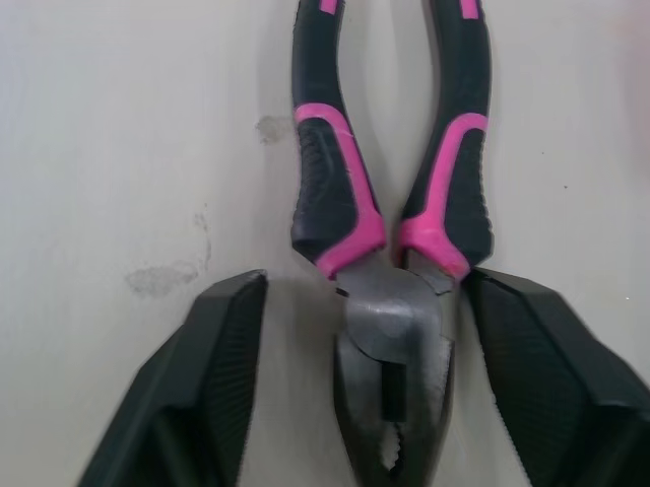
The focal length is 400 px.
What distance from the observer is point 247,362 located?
8.1 centimetres

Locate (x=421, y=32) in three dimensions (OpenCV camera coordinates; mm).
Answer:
(30, -68, 129)

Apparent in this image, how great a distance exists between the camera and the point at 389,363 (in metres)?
0.08

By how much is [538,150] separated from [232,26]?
10.3 centimetres

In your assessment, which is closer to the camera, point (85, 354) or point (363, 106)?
point (85, 354)

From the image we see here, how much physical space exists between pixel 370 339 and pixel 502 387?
0.094 ft

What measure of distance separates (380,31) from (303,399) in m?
0.11

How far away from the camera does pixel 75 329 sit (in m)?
0.10

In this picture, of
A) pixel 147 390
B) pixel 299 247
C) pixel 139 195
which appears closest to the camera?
pixel 147 390

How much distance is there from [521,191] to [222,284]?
0.09m

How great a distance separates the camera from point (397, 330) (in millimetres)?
82

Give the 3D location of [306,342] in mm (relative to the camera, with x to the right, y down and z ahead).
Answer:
(-5, 24, 99)

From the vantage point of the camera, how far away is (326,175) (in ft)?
0.31

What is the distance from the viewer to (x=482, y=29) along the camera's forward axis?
0.382 ft

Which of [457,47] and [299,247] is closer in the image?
[299,247]

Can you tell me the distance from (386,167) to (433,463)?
2.92 inches

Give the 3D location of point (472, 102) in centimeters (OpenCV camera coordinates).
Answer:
(3.9, -3.7, 10.6)

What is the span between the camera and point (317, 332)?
99 millimetres

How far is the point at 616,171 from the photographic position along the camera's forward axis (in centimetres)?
12.0

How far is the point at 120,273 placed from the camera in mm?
105

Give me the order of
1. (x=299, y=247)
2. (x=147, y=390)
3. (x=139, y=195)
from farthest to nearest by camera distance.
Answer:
(x=139, y=195), (x=299, y=247), (x=147, y=390)

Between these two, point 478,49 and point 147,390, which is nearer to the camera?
point 147,390

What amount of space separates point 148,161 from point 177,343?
67 mm
